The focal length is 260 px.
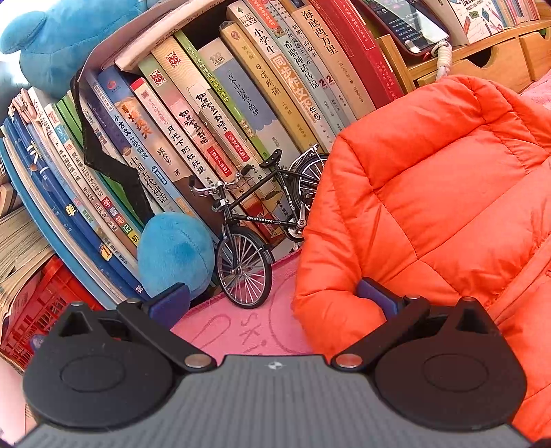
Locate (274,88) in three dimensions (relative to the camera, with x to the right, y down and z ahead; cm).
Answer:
(0.0, -12.6, 21.7)

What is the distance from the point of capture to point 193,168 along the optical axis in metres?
0.217

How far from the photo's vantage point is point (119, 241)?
0.206 m

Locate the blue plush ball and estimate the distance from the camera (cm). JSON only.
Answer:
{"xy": [175, 251], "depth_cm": 18.3}

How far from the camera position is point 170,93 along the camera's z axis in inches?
7.67

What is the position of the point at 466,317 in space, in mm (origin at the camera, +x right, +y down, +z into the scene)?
(74, 37, 74)

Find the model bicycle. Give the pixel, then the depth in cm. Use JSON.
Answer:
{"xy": [259, 243], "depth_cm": 19.0}

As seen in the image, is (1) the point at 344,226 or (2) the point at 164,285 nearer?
(1) the point at 344,226

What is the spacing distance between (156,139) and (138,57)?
81 mm

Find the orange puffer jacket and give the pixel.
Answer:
(447, 193)

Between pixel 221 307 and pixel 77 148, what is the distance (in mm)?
198

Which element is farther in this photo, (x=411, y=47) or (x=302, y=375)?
(x=411, y=47)

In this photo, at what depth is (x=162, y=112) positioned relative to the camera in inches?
7.58

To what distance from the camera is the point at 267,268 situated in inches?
7.35

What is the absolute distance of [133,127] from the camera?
0.637 ft

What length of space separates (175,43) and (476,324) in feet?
0.907

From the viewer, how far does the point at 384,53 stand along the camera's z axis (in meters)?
0.176

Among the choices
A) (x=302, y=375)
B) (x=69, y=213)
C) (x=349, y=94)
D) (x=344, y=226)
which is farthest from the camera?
(x=349, y=94)

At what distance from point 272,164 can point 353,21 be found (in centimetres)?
15.1

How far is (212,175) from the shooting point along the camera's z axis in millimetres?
224
